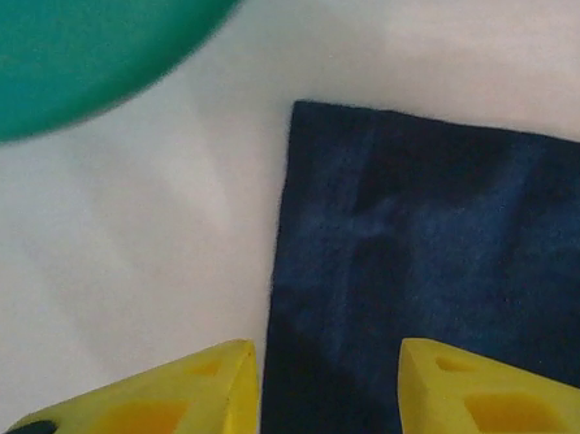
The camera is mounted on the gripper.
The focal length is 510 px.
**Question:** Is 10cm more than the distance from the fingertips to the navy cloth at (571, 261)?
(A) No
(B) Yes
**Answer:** B

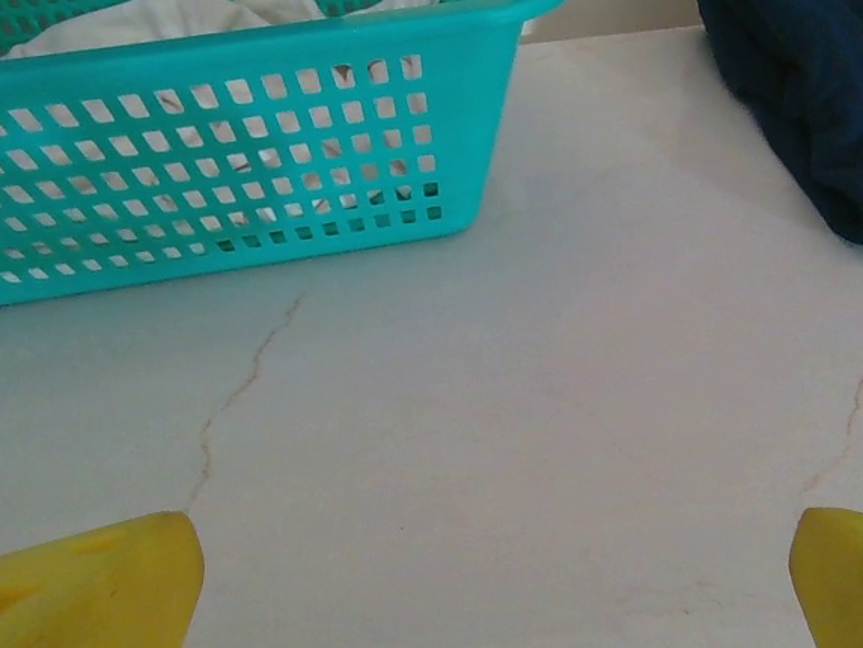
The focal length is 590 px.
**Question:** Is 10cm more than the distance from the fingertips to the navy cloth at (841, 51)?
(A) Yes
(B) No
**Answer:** B

